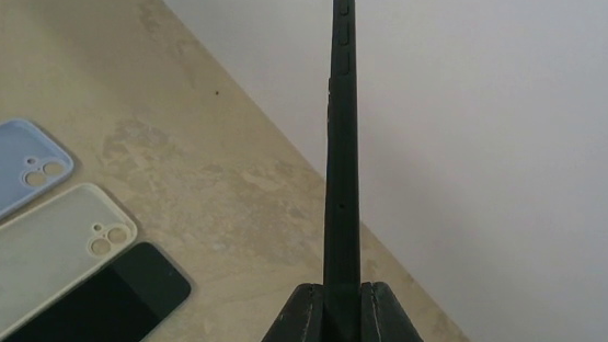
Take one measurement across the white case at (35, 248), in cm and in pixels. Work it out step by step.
Physical span ≈ 7.6 cm
Edges: (14, 219), (66, 290)
Span in pixels = √((66 - 14)² + (290 - 219)²) = 88 px
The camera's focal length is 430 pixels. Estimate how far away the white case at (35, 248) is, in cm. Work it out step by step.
Depth = focal length · physical span / span in pixels = 430 · 7.6 / 88 = 37.1 cm
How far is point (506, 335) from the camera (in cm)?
55.3
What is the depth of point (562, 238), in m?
0.46
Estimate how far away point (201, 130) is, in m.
0.53
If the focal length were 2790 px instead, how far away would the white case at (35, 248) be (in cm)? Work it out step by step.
Depth = focal length · physical span / span in pixels = 2790 · 7.6 / 88 = 241.0 cm
